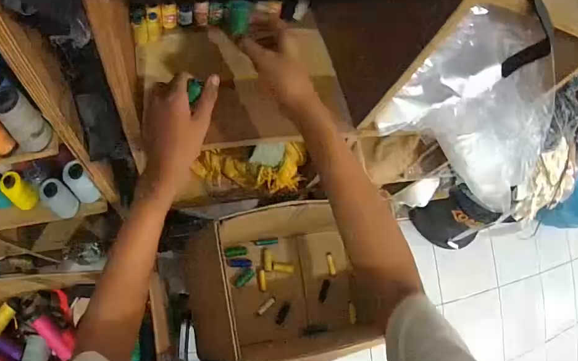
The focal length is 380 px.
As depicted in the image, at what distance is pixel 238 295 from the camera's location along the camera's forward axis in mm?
911

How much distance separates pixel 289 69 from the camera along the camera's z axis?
0.428 meters

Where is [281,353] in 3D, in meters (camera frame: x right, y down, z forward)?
(-0.005, 0.428, 0.883)

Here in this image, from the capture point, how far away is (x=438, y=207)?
58.21 inches

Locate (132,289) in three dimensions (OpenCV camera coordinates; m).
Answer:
(-0.160, 0.112, 0.355)

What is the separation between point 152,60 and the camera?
0.549m

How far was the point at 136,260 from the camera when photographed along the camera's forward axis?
36.5cm

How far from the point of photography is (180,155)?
417mm

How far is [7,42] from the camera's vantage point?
266mm

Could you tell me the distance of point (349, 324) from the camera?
0.920 meters

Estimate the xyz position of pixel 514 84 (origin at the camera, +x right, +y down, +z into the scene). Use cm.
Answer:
(40.3, -17.5, 56.8)

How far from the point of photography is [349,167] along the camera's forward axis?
40.9cm
